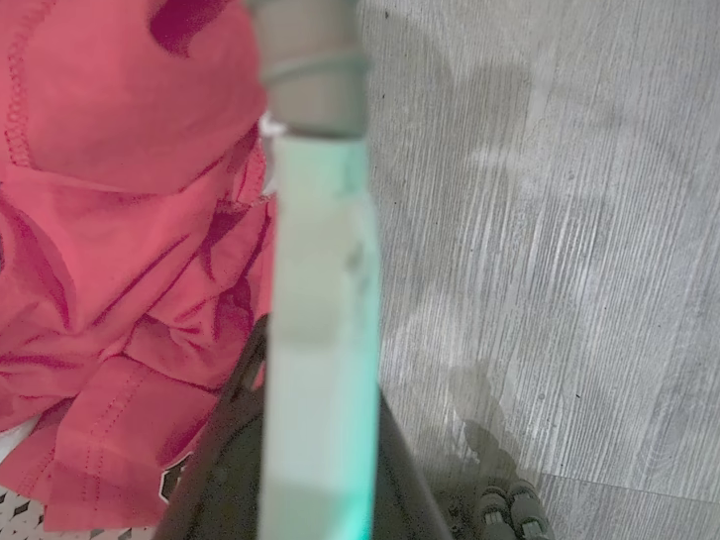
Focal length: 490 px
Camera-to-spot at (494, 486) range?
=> 41 cm
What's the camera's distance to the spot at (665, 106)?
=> 35 cm
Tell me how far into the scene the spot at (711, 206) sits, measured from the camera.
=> 36 cm
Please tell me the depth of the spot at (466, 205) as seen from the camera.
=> 38 cm
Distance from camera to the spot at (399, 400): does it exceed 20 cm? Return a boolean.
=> true
